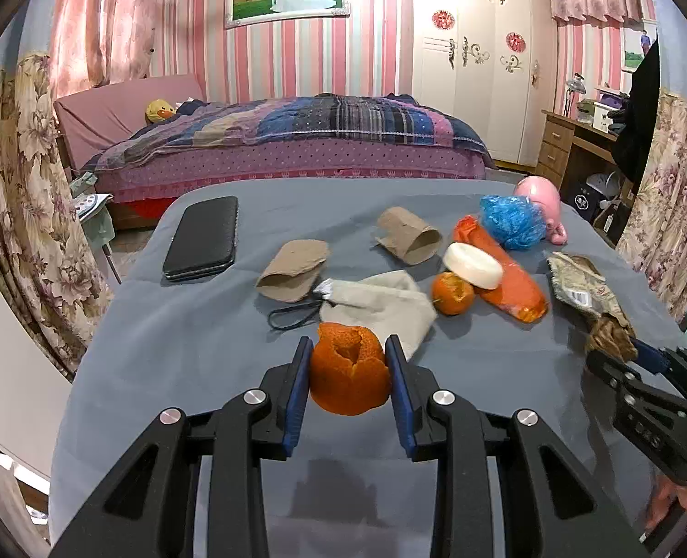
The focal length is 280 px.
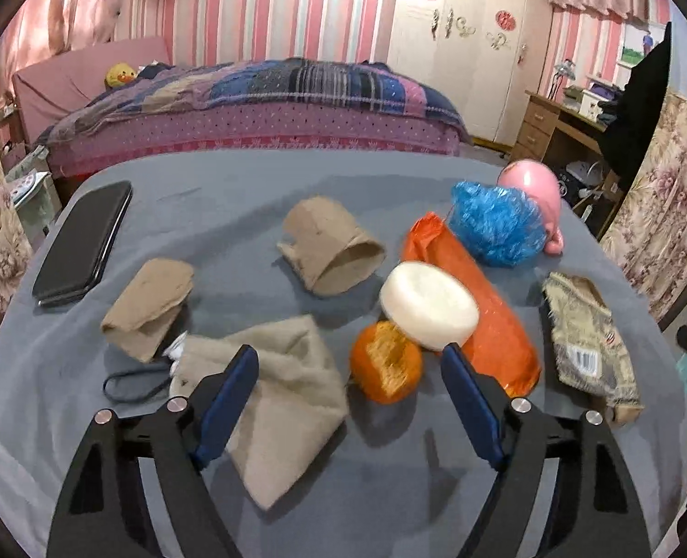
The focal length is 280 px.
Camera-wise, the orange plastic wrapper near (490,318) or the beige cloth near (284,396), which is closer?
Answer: the beige cloth
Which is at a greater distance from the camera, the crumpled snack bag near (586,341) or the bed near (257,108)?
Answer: the bed
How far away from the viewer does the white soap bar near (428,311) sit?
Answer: about 5.5 inches
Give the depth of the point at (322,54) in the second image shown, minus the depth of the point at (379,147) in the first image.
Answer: 41.9 inches
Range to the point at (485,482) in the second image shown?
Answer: about 3.9 inches
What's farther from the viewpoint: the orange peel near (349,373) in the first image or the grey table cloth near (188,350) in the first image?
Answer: the grey table cloth
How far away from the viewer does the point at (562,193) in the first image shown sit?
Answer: about 63.5 inches
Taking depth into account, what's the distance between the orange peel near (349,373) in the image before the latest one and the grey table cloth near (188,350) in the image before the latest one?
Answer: about 5.9 inches
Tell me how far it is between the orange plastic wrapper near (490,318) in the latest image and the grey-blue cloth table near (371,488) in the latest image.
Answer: about 4.9 inches
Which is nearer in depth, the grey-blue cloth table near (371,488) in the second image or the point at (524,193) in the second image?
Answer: the grey-blue cloth table near (371,488) in the second image
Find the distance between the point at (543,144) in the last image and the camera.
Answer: about 58.5 inches
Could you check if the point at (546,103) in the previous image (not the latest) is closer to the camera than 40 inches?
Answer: no
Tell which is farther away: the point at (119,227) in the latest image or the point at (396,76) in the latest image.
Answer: the point at (396,76) in the latest image
